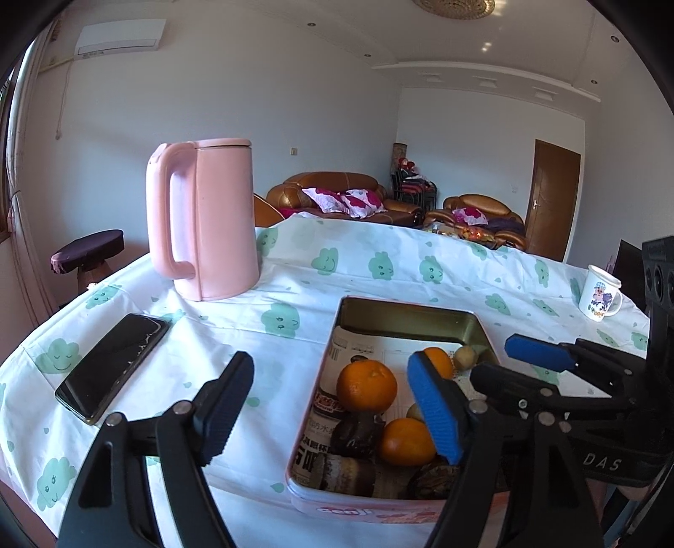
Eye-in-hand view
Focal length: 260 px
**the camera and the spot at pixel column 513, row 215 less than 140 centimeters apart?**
no

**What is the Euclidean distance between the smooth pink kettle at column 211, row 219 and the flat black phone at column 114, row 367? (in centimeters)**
roughly 20.9 centimeters

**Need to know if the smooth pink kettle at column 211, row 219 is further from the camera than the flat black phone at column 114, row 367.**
yes

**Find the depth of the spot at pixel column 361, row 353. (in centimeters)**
roughly 25.0 centimeters

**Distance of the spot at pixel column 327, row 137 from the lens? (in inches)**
roughly 117.6 inches

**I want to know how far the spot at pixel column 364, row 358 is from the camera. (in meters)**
roughly 0.245 meters

